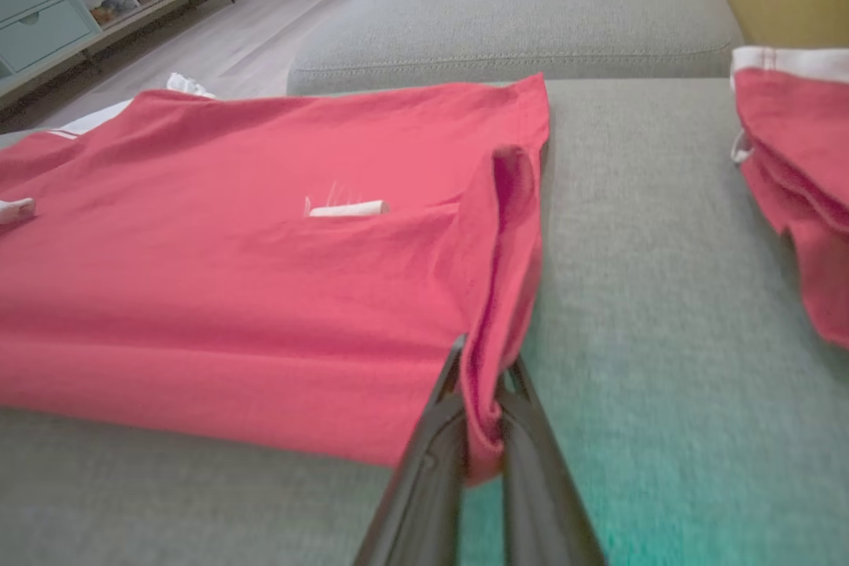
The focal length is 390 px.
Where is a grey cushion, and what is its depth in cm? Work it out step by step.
Position in the image: (393, 44)
Edge pixels: (301, 48), (738, 28)
Size in the image = sqrt((738 - 301)^2 + (48 - 28)^2) = 437 px
Physical size: about 49.8 cm
Depth = focal length * physical size / size in the image = 390 * 49.8 / 437 = 44.4 cm
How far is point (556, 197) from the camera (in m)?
0.17
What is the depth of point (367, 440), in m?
0.10
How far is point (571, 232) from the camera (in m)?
0.16
